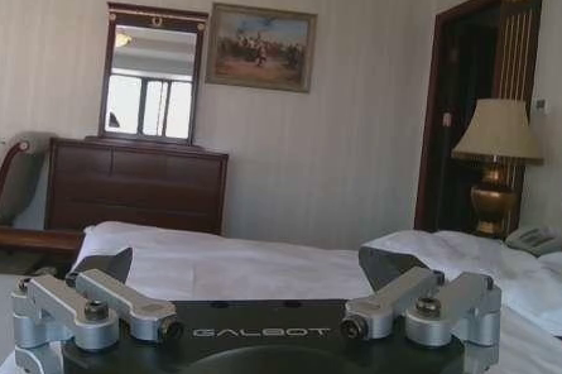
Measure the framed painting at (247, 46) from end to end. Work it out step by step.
Actual size ~ 79.7 cm
Opposite edges: (209, 42), (312, 53)
Size in the image = sqrt((312 - 209)**2 + (53 - 42)**2) = 104 px
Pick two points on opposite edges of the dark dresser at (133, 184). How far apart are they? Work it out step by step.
Actual size ~ 114.3 cm
Opposite edges: (48, 183), (223, 187)
Size in the image = sqrt((223 - 48)**2 + (187 - 183)**2) = 175 px
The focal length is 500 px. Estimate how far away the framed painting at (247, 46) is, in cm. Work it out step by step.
Distance from the camera = focal length * actual size / size in the image = 500 * 79.7 / 104 = 383.2 cm
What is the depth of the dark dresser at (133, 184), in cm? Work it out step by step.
Distance from the camera = focal length * actual size / size in the image = 500 * 114.3 / 175 = 326.6 cm
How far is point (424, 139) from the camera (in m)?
3.828
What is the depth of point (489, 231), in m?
2.589
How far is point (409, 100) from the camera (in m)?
3.908
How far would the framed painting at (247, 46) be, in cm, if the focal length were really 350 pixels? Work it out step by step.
Distance from the camera = focal length * actual size / size in the image = 350 * 79.7 / 104 = 268.2 cm
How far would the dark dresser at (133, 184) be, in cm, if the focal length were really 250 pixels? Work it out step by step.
Distance from the camera = focal length * actual size / size in the image = 250 * 114.3 / 175 = 163.3 cm
